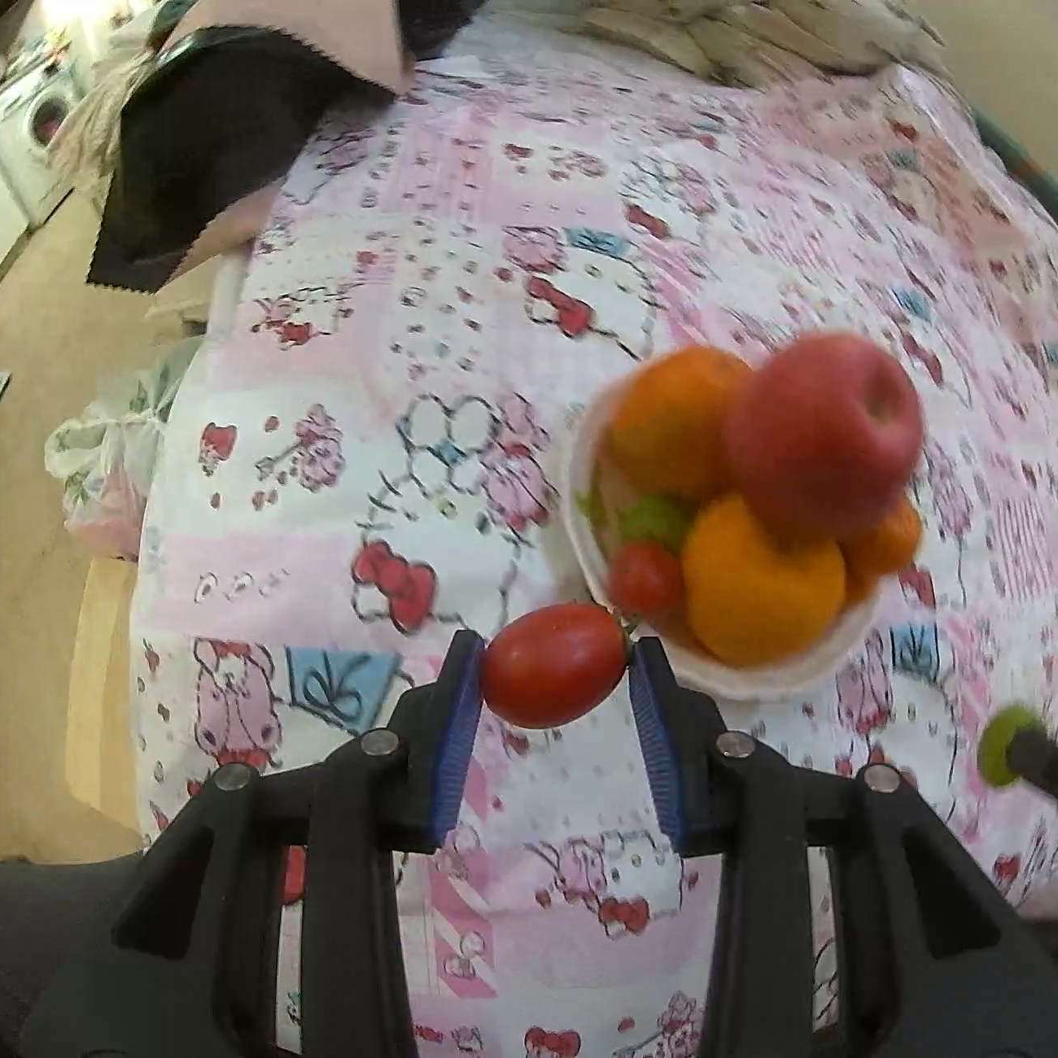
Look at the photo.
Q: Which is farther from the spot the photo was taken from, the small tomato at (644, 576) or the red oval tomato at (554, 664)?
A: the small tomato
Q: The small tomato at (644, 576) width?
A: 3.4 centimeters
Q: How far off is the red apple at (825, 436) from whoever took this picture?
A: 14.6 centimeters
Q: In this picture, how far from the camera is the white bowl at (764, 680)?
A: 21.5 centimeters
